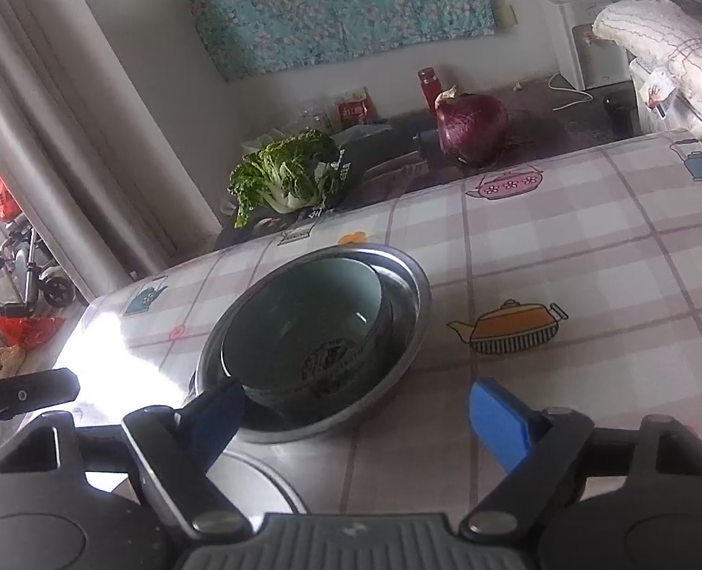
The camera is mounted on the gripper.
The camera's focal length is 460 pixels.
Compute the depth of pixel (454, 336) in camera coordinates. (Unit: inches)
12.1 inches
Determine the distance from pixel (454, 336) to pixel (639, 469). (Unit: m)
0.244 meters
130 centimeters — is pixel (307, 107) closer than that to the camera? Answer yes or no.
no
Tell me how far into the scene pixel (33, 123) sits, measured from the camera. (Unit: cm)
127.7 centimeters
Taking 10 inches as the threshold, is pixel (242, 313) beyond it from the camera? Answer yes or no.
yes
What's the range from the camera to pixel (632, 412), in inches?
8.2 inches
